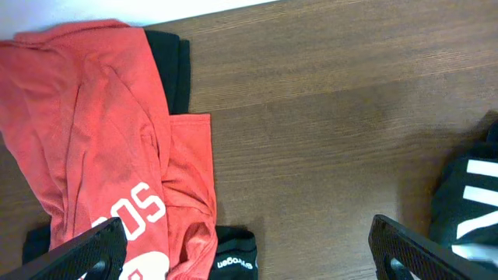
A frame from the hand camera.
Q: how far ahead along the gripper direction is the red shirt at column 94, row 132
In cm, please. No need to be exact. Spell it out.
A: Twenty-four centimetres
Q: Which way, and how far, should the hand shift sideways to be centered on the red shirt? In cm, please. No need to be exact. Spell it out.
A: Twenty-one centimetres left
